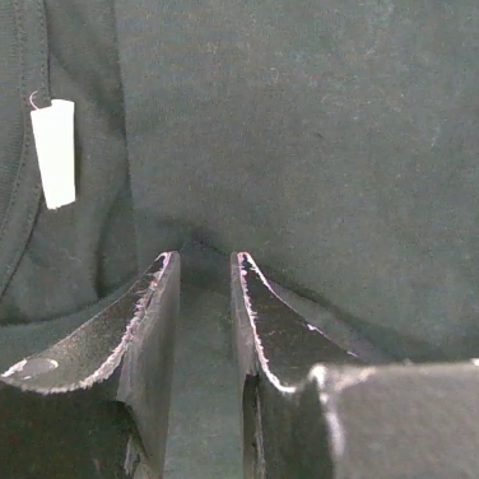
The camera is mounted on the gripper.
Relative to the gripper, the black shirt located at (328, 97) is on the right.
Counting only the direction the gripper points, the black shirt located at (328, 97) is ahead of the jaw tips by 5.5cm.
